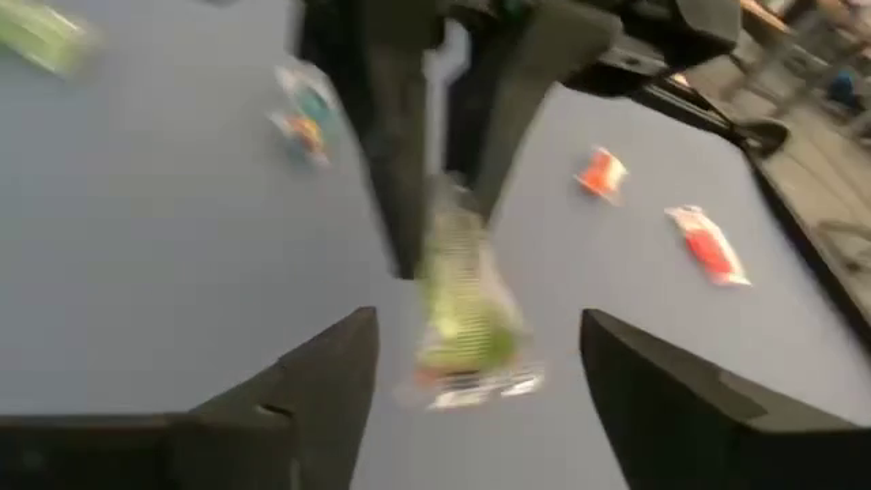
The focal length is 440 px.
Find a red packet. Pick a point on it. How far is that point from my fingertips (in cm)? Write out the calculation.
Where the fingertips would meet: at (482, 322), depth ≈ 10.9 cm
Red packet: at (709, 245), depth ≈ 35.0 cm
Forward = object depth − fingertip depth = 35.0 − 10.9 = 24.1 cm
Right of the fingertips ≈ 20.6 cm
Down from the fingertips ≈ -2.0 cm
Total distance = √(forward² + right² + down²) = √(24.1² + 20.6² + (-2.0)²) = 31.8 cm
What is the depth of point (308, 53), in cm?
13.0
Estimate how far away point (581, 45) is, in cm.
11.7
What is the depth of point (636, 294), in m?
0.285
